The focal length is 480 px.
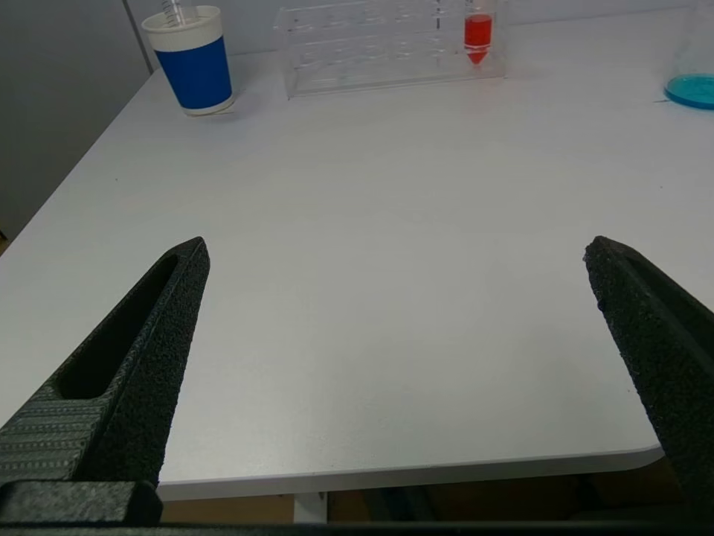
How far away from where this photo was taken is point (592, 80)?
1.595 ft

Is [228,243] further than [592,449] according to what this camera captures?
Yes

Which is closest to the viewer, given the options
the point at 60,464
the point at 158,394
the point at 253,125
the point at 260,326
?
the point at 60,464

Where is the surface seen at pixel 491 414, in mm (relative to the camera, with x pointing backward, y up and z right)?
(-234, -71, 66)

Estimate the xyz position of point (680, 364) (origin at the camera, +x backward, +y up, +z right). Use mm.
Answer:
(-83, -17, 56)

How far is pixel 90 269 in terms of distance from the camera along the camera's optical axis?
1.151 ft

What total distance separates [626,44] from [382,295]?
0.47 meters

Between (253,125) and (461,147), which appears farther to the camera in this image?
(253,125)

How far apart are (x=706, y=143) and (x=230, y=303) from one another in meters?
0.39

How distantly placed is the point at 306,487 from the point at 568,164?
0.31 metres

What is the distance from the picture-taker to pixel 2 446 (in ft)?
0.22

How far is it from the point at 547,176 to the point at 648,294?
11.75 inches

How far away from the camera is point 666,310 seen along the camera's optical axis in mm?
90

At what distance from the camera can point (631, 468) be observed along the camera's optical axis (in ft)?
0.72

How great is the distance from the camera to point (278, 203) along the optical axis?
385 millimetres

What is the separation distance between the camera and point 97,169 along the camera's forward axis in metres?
0.46

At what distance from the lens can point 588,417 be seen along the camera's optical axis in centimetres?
22.7
